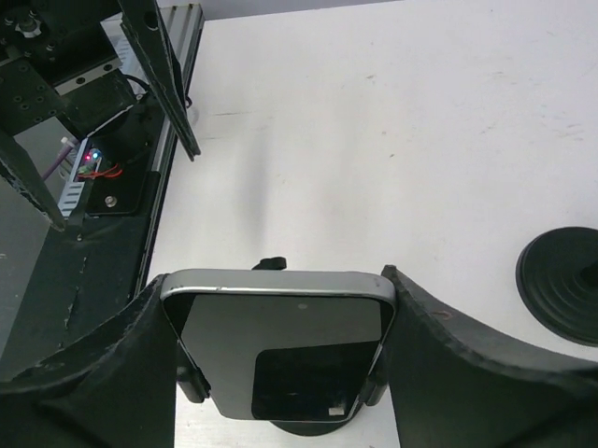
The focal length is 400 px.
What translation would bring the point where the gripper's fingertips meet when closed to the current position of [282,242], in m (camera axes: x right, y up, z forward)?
(-0.011, -0.001, 0.292)

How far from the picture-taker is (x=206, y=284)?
4.65 inches

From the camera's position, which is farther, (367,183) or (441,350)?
(367,183)

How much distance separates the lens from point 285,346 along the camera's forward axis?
13.9 centimetres

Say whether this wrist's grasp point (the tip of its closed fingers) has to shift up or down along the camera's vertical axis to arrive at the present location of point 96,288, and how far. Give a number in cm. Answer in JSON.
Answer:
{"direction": "down", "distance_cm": 5.4}

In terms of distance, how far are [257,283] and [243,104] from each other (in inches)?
18.49

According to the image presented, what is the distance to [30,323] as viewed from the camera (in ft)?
1.390

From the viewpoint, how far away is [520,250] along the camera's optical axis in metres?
0.409

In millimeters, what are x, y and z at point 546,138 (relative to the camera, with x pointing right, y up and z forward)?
(277, 97, 467)

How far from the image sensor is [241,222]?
45.8 centimetres

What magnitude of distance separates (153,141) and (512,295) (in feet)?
1.491

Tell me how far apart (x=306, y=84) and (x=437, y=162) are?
208mm

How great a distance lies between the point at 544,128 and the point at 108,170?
530mm

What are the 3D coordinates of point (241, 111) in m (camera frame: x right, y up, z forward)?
(-0.082, 0.152, 0.541)

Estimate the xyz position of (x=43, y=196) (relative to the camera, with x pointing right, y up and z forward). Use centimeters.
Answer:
(-15.5, 1.7, 23.4)

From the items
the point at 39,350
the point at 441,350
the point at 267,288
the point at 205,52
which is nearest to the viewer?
the point at 441,350

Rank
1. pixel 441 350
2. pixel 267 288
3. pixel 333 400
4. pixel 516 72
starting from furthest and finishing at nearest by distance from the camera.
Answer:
pixel 516 72 > pixel 333 400 > pixel 267 288 > pixel 441 350

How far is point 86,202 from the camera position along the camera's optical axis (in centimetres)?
49.2

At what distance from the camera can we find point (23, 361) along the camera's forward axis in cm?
40.4

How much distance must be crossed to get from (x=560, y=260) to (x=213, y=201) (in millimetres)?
364

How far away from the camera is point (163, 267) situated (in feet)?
1.442

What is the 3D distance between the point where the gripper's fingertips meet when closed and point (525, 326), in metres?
0.321

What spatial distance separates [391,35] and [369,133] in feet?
0.585

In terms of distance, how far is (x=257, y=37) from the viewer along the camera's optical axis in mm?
611

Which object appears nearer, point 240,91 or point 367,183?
point 367,183

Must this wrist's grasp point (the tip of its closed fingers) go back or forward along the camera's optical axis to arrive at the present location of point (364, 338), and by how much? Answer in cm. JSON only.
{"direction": "back", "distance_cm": 6.4}

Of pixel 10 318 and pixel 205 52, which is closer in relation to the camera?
pixel 10 318
